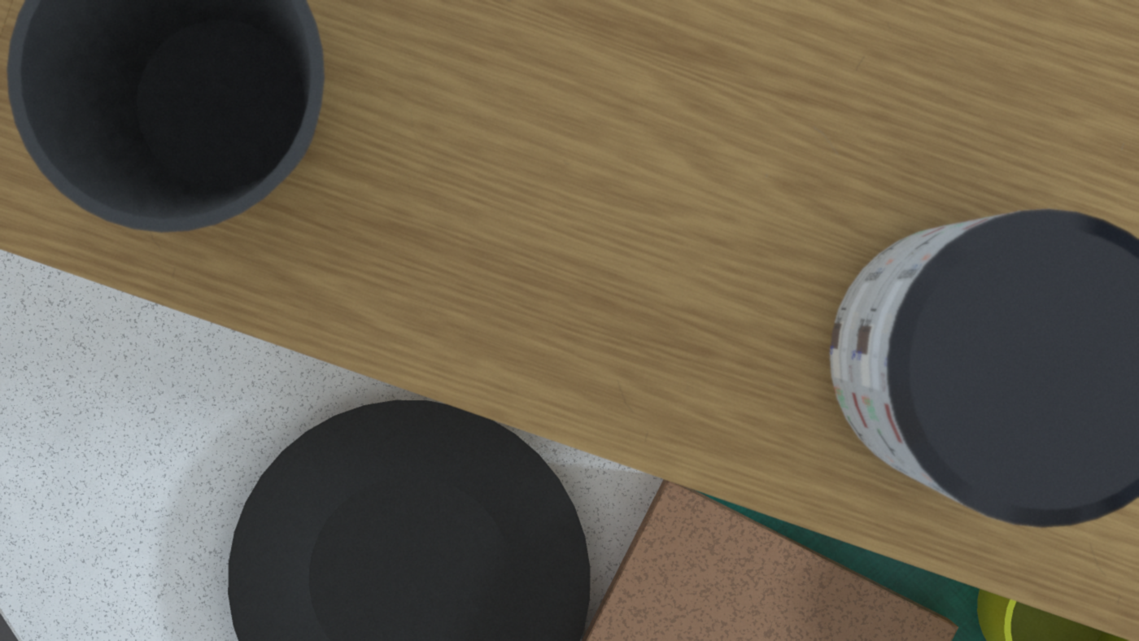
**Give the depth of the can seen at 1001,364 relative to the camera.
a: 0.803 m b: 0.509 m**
b

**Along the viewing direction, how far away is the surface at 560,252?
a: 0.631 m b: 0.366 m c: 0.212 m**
a

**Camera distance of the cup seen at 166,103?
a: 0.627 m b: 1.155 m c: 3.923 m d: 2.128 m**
a

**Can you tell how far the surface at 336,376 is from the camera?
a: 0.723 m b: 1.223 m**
b

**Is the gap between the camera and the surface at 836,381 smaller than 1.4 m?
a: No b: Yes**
b

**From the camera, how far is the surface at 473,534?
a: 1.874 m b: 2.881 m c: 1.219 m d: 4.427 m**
c

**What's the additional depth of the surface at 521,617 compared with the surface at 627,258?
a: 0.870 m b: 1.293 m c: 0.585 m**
c

